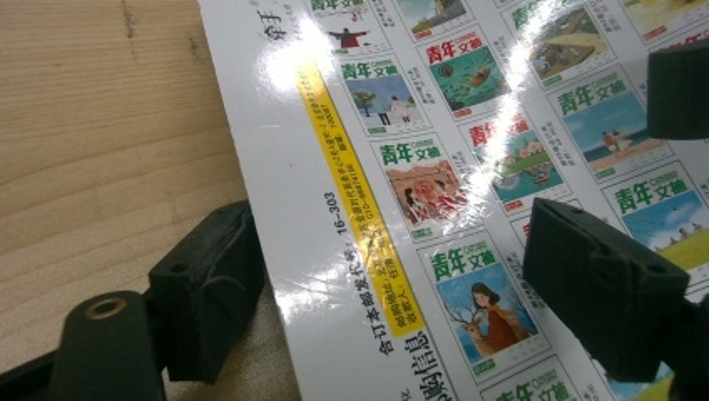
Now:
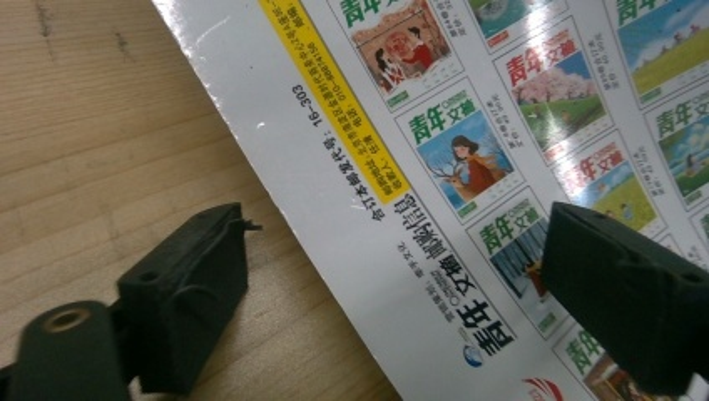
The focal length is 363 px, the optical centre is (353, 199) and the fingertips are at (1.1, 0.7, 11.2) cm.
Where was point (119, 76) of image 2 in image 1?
[189, 76]
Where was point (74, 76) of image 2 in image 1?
[151, 73]
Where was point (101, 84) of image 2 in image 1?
[173, 82]
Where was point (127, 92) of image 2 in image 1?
[195, 91]
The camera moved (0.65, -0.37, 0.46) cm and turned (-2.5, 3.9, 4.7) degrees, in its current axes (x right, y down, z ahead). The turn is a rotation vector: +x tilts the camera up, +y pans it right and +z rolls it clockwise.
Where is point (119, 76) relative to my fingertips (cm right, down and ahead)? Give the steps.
Same point in image 1: (189, 76)
Lens distortion: small
Without the rotation = (189, 76) rotated by (2.5, -3.9, -4.7) degrees = (145, 69)
Parallax in x = 145 - 119 = 26 px
Pixels from centre = 145 - 353 = -208 px
Depth = (focal length · move right - pixels from centre · move ahead) / parallax = (363 · 0.65 - (-208) · 0.46) / 26 = (235.95 - (-95.68)) / 26 = 331.63 / 26 = 12.8 cm
Right of the camera = (x - centre x) · depth / focal length = (119 - 353) · 12.8 / 363 = -8.3 cm
Down from the camera = (y - centre y) · depth / focal length = (76 - 199) · 12.8 / 363 = -4.3 cm
Offset = (right, down, depth) - fingertips = (-8.3, -4.3, 12.8) - (1.1, 0.7, 11.2) = (-9.4, -5.0, 1.6) cm
Is that point where the fingertips would close? no
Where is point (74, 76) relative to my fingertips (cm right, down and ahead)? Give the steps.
Same point in image 1: (151, 73)
Lens distortion: small
Without the rotation = (151, 73) rotated by (2.5, -3.9, -4.7) degrees = (103, 68)
Parallax in x = 103 - 74 = 29 px
Pixels from centre = 103 - 353 = -250 px
Depth = (focal length · move right - pixels from centre · move ahead) / parallax = (363 · 0.65 - (-250) · 0.46) / 29 = (235.95 - (-115)) / 29 = 350.95 / 29 = 12.1 cm
Right of the camera = (x - centre x) · depth / focal length = (74 - 353) · 12.1 / 363 = -9.3 cm
Down from the camera = (y - centre y) · depth / focal length = (76 - 199) · 12.1 / 363 = -4.1 cm
Offset = (right, down, depth) - fingertips = (-9.3, -4.1, 12.1) - (1.1, 0.7, 11.2) = (-10.4, -4.8, 0.9) cm
Is that point where the fingertips would close? no
